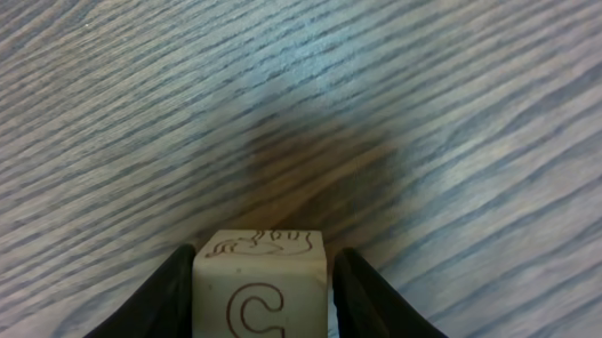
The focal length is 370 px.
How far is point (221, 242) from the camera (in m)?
0.093
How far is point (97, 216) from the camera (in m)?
0.115
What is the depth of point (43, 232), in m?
0.116
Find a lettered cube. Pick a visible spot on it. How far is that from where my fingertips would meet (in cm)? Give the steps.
Where the fingertips would meet: at (275, 266), depth ≈ 9.5 cm
Lettered cube: at (261, 280), depth ≈ 7.8 cm
Ahead = object depth - fingertip depth = 7.8 - 9.5 = -1.7 cm
Right of the fingertips ≈ -0.3 cm
Down from the fingertips ≈ -0.3 cm
Straight-line distance = √(ahead² + right² + down²) = √((-1.7)² + (-0.3)² + (-0.3)²) = 1.8 cm
